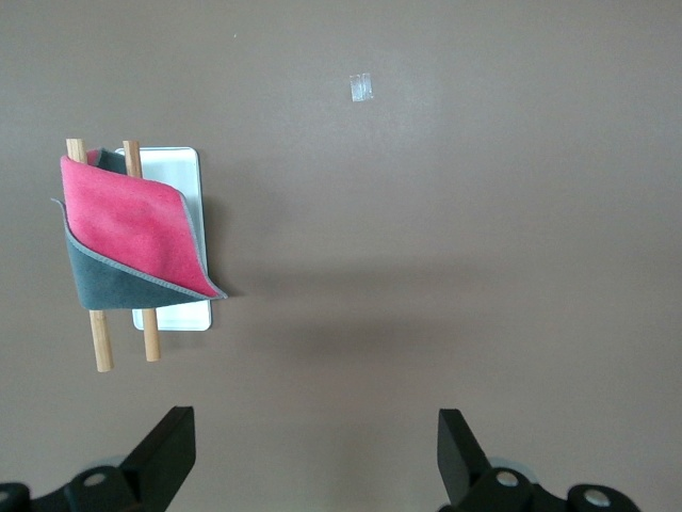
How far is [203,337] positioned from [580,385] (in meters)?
0.519

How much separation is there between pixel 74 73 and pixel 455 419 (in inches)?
23.45

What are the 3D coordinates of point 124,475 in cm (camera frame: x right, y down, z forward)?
(-5.9, 5.8, 11.0)

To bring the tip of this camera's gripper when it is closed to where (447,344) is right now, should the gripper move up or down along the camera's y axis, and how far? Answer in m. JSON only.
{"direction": "down", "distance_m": 0.050}

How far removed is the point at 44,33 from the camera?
0.498 meters

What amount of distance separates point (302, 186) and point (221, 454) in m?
0.409

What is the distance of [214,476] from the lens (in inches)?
24.11

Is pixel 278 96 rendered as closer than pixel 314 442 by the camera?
Yes

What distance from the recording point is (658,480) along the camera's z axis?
57.9cm

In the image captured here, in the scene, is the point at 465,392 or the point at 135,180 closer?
the point at 135,180

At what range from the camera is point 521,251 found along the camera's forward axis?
0.524 metres

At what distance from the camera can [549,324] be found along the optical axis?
0.542 m

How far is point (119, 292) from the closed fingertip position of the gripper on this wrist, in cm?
34.4

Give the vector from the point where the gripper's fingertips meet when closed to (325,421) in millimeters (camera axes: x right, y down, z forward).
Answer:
(-16, 167, 421)

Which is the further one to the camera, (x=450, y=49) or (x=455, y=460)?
(x=450, y=49)

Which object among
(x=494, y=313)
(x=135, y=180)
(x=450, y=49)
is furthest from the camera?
(x=494, y=313)

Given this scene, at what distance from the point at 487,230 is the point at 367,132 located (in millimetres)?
194

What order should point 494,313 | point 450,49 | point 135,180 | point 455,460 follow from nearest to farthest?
point 455,460 < point 135,180 < point 450,49 < point 494,313

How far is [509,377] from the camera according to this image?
0.559 m

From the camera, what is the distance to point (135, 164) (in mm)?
423

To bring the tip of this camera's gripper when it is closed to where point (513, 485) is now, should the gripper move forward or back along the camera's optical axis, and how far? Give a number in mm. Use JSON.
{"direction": "back", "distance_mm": 64}

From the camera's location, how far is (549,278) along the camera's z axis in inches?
20.84

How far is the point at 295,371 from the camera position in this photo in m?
0.572

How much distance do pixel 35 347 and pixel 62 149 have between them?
283 millimetres

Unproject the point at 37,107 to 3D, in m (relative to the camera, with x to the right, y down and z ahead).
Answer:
(-0.386, -0.193, 0.516)

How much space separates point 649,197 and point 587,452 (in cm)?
35.6

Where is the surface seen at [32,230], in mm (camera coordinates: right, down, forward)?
(-419, -40, 549)
